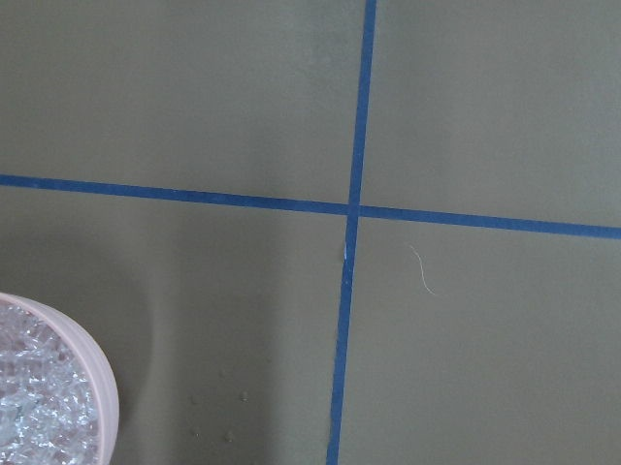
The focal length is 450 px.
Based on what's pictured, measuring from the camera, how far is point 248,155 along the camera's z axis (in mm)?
407

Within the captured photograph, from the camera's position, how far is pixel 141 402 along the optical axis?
1.291 feet

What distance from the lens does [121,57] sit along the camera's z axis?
415 mm

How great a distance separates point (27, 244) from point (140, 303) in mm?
117

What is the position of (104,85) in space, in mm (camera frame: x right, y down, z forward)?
(-191, -134, 414)

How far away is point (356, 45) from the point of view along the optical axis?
412 millimetres

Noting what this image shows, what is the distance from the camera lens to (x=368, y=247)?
0.400 m

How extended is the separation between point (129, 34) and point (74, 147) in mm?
117

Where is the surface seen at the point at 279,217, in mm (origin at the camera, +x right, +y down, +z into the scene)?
(-28, -12, 403)

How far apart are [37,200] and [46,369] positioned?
0.153 metres

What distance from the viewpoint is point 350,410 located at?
1.281ft

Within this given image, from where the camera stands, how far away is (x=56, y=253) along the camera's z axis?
40.4 centimetres

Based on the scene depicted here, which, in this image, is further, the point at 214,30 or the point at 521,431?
the point at 214,30

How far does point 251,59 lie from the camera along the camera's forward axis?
41.3 cm

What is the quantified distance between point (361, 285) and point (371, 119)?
0.493ft

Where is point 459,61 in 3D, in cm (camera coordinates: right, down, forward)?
(13.5, -15.5, 40.9)

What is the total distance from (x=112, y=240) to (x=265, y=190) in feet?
0.477

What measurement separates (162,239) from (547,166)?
351 millimetres

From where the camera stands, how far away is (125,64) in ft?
1.360
